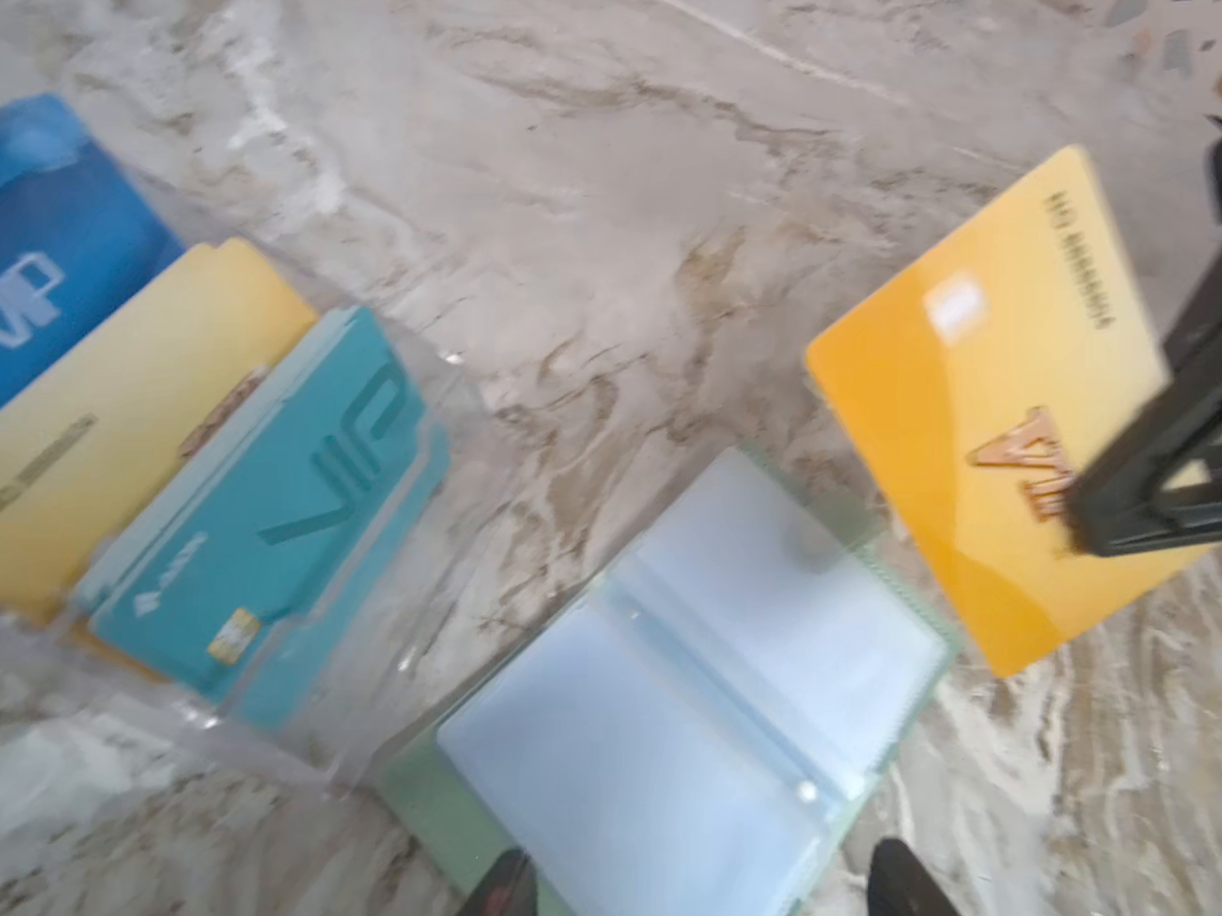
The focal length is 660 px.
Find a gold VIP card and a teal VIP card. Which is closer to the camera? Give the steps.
Gold VIP card: at (994, 365), depth ≈ 11.9 cm
Teal VIP card: at (276, 535), depth ≈ 15.6 cm
Comparison: 11.9 < 15.6
Closer to the camera: gold VIP card
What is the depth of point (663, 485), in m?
0.237
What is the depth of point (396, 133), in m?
0.285
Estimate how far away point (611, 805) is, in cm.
17.5
